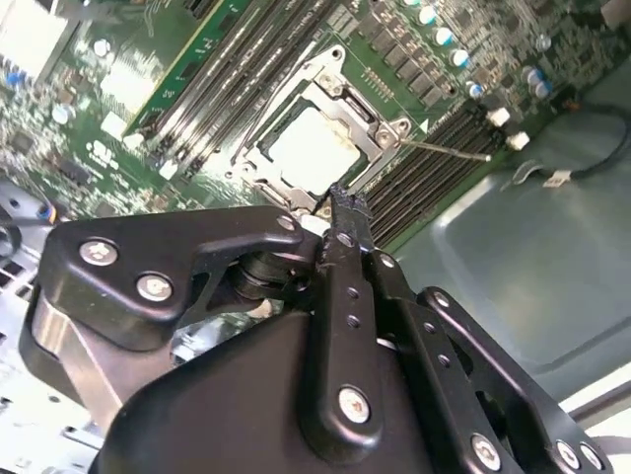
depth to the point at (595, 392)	5.0 inches.
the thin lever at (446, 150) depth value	9.3 inches.
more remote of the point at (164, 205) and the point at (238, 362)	The point at (164, 205).
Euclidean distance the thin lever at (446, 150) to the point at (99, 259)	8.3 inches.
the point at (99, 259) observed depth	2.7 inches.
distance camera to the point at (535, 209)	8.1 inches.
